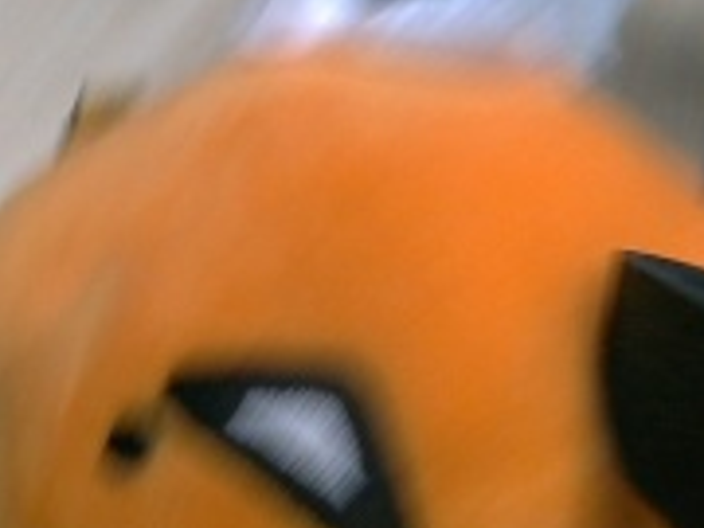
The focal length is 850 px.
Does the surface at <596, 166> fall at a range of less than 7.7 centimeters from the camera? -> no
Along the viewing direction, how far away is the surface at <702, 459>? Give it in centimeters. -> It's roughly 8.4 centimeters from the lens.
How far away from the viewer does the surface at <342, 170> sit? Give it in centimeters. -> I'd estimate 11.4 centimeters.
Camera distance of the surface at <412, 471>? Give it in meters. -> Its depth is about 0.089 meters.
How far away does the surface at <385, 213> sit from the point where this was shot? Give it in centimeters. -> The surface at <385, 213> sits about 11.1 centimeters away.
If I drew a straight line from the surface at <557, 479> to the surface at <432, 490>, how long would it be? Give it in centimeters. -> About 1.4 centimeters.
